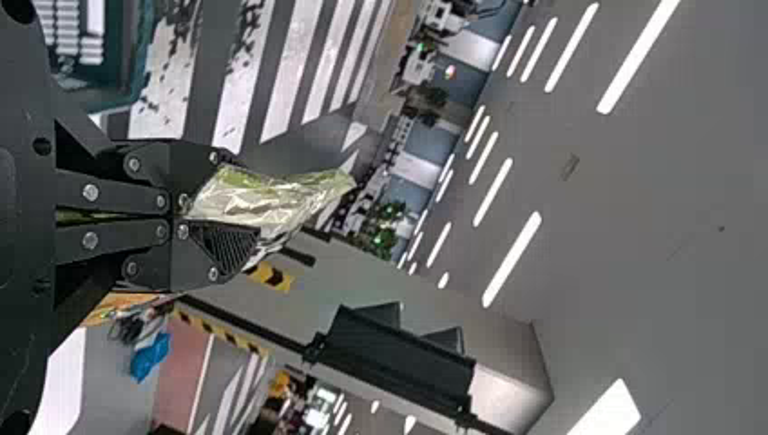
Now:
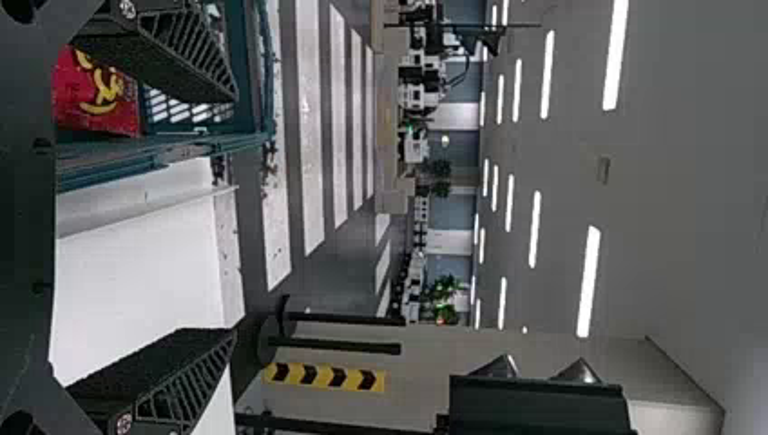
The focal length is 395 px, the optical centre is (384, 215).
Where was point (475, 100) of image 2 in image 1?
[498, 40]
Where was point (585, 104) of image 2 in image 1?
[587, 96]
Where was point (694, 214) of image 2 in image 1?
[616, 241]
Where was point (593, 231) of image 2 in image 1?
[536, 216]
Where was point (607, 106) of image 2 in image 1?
[602, 108]
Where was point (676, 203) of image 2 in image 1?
[608, 225]
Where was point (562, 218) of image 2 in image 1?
[518, 193]
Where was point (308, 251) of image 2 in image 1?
[265, 138]
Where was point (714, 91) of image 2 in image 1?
[689, 140]
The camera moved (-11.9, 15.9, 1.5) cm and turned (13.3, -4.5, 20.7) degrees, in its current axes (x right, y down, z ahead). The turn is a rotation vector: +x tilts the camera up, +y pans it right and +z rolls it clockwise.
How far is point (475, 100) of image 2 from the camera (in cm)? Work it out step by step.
Same point in image 1: (498, 40)
Lens distortion: small
Corrected for the turn = (498, 40) rotated by (-13.3, 4.5, -20.7) degrees = (471, 106)
Shift in y = 106 - 100 = 6 px, too small to triangulate
Estimated depth ≈ 1186.6 cm
